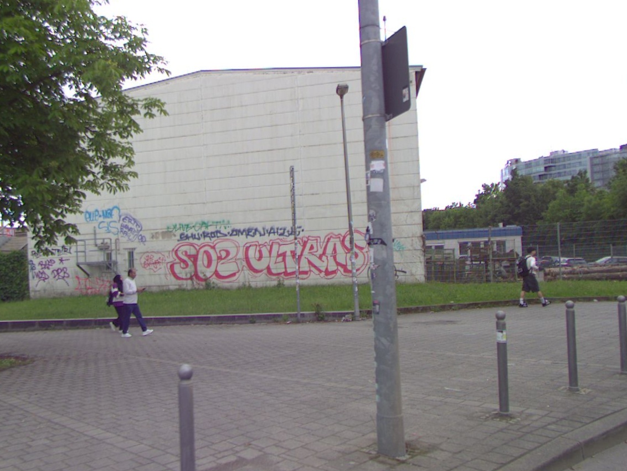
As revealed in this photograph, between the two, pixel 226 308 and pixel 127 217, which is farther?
pixel 127 217

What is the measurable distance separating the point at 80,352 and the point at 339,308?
764 centimetres

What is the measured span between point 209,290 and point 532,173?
212 feet

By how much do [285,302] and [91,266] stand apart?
12464mm

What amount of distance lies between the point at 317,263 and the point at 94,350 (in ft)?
45.1

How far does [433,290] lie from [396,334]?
7.41 metres

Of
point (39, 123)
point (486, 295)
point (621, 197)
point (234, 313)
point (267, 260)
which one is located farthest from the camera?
point (621, 197)

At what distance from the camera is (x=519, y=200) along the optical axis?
79.8 m

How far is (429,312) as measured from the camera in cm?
1629

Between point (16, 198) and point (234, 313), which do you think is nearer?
point (16, 198)

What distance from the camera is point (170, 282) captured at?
24275 mm

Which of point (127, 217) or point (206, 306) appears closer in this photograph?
point (206, 306)

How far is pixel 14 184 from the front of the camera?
27.6 ft

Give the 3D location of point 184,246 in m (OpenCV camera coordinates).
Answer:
(-5.82, 0.45, 24.30)

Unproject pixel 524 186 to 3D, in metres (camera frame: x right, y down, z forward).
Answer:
(27.12, -6.05, 77.90)

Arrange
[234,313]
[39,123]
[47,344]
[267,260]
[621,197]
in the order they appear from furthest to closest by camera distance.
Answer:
[621,197] → [267,260] → [234,313] → [47,344] → [39,123]

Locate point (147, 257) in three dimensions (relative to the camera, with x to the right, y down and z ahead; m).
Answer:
(-7.62, 0.97, 24.40)

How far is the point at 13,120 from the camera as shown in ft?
28.2

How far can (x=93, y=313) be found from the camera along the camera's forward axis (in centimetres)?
1702

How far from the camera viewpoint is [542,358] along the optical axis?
829cm

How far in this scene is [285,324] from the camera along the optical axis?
48.7 feet

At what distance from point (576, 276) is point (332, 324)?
13067mm

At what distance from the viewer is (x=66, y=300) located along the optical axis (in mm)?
20810
